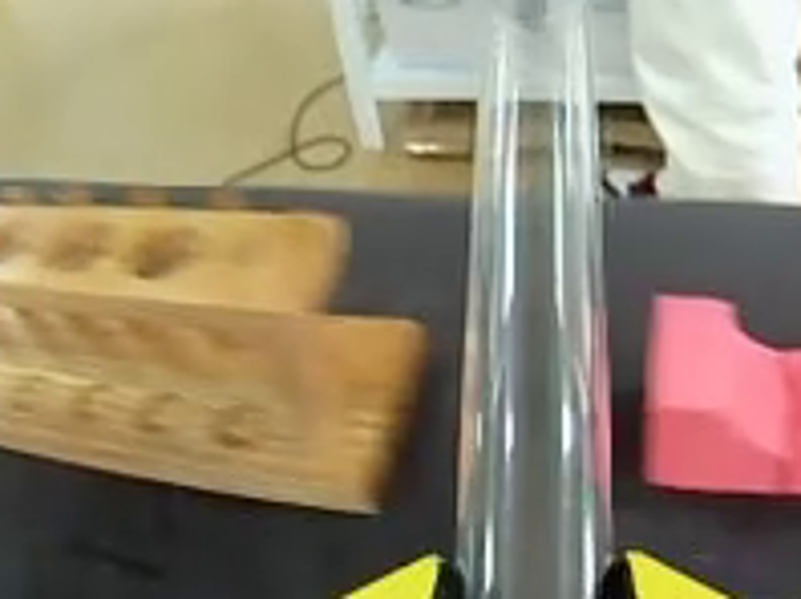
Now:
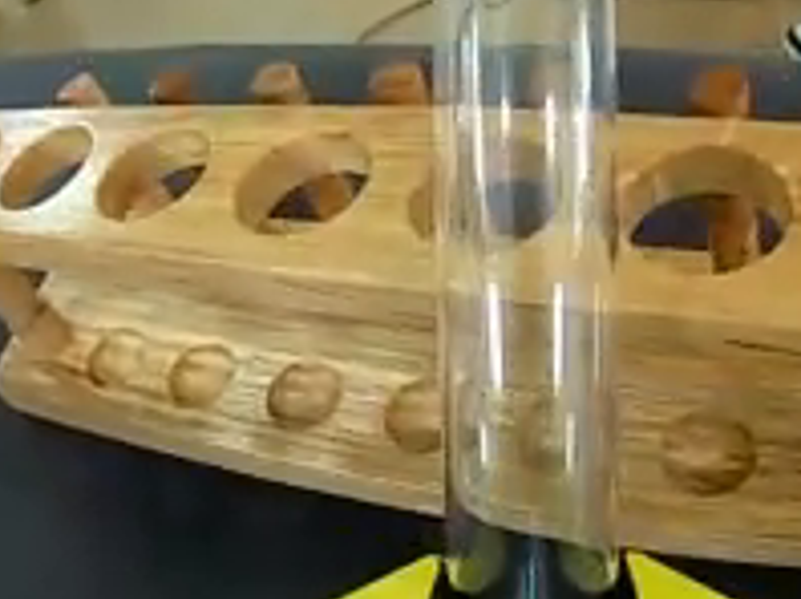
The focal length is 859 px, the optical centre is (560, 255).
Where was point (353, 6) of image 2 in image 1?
[207, 162]
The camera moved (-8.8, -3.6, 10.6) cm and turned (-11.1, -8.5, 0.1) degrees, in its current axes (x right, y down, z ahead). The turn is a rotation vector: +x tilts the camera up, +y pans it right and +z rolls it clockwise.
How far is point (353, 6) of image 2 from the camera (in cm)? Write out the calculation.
Same point in image 1: (207, 162)
Lens distortion: too large to triangulate
Estimated depth ≈ 170.7 cm
